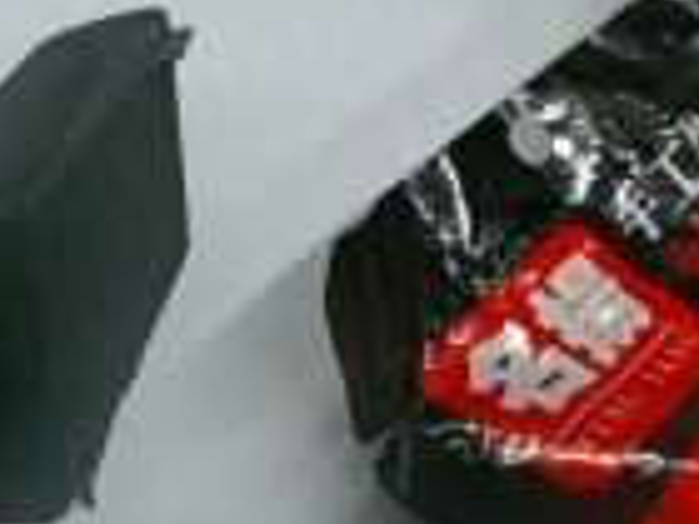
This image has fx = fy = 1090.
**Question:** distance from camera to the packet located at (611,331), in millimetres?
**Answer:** 163 millimetres

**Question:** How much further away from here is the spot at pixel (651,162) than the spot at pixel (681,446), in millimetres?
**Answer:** 34 millimetres

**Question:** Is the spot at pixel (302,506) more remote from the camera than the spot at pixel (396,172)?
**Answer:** no

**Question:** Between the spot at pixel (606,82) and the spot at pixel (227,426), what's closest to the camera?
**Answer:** the spot at pixel (227,426)

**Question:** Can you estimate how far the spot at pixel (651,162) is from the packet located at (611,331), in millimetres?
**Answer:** 35 millimetres

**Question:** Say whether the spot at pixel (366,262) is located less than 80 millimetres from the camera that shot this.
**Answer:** no

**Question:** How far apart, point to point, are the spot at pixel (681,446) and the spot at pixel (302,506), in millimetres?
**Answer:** 52 millimetres

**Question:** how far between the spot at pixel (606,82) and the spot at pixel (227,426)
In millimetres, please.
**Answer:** 86 millimetres

